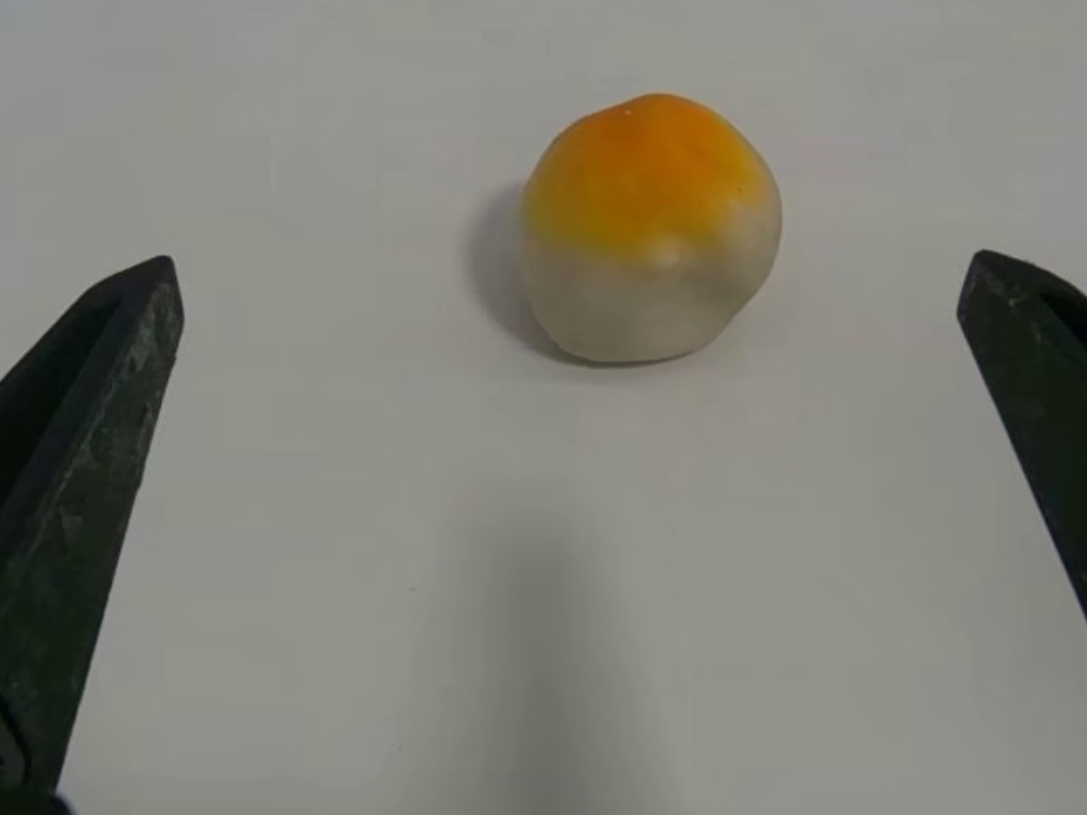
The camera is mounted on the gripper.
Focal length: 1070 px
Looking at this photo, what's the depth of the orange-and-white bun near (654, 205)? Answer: The depth is 21.4 cm.
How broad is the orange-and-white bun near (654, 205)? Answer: Just about 5.4 cm.
